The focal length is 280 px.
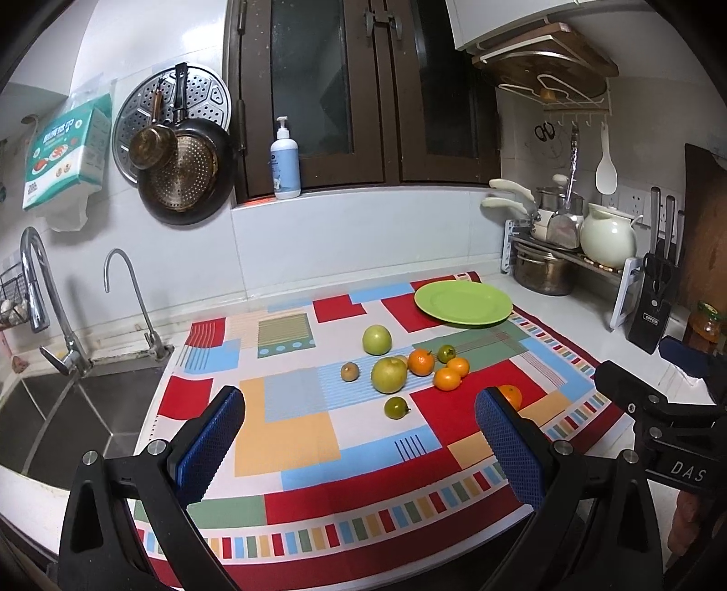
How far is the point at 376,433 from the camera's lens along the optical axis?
30.7 cm

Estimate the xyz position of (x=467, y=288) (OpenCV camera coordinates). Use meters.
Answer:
(0.255, -0.018, 0.654)

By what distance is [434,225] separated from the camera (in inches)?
26.86

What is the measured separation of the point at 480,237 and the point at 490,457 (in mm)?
627

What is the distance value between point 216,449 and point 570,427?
1.281 ft

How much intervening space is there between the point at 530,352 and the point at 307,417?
38.1 centimetres

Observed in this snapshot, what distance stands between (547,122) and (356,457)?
0.911 meters

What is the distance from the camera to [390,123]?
61.3 cm

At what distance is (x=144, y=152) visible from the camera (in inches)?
13.41

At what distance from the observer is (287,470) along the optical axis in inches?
10.14

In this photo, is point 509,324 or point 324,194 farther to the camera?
point 324,194

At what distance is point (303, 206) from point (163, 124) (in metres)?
0.369

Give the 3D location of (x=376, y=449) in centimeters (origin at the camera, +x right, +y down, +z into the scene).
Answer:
(1.5, 17.5, 28.3)

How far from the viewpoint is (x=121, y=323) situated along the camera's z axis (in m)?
0.508

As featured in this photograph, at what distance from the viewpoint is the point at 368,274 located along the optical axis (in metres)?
0.671

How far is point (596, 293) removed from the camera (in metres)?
0.622

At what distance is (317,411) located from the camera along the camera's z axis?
1.129 feet

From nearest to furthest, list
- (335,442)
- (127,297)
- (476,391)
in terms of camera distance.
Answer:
(335,442), (476,391), (127,297)

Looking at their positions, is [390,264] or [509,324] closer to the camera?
[509,324]

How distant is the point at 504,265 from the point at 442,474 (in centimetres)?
67.8

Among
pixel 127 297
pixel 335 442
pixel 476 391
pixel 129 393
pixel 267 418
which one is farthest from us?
pixel 127 297

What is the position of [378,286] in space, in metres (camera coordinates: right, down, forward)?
(0.036, -0.022, 0.676)

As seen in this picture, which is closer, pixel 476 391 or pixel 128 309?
pixel 476 391
